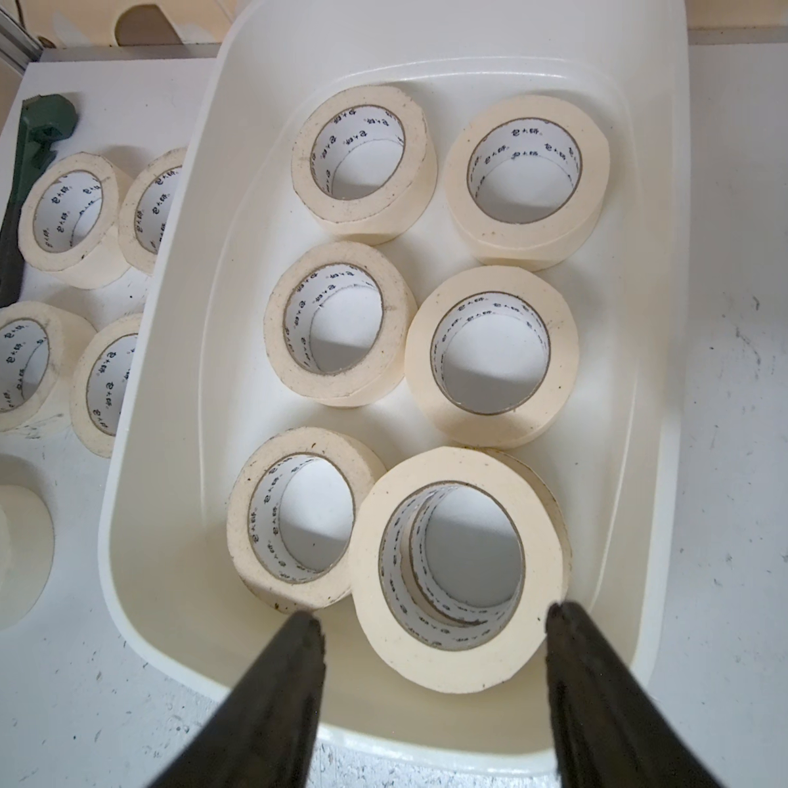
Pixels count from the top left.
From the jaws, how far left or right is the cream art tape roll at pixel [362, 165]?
Left: 5.8 centimetres.

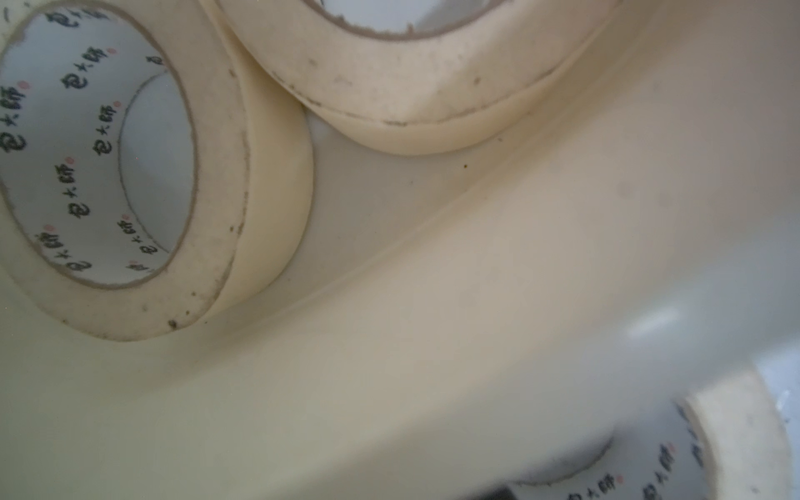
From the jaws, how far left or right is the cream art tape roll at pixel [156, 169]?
Left: 10.5 centimetres.

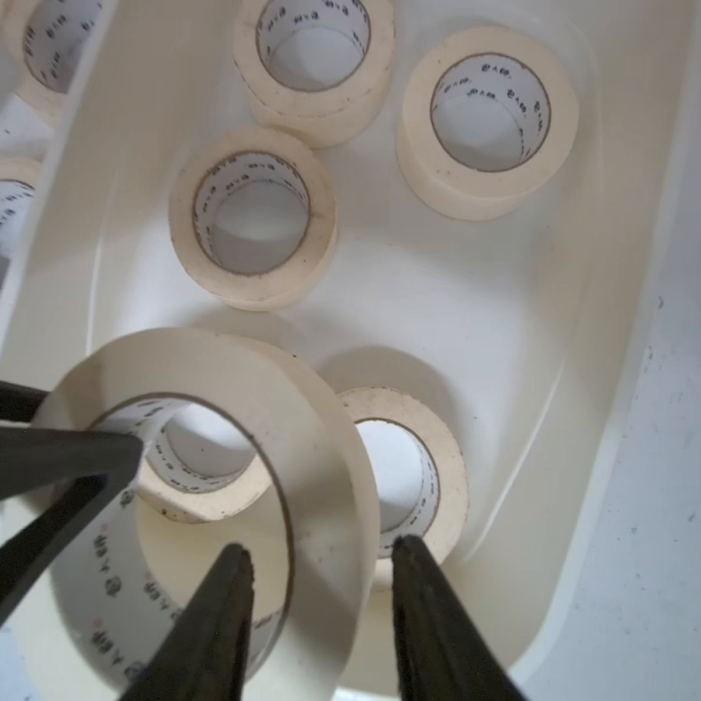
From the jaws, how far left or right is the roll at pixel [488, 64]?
Right: 12.2 centimetres.

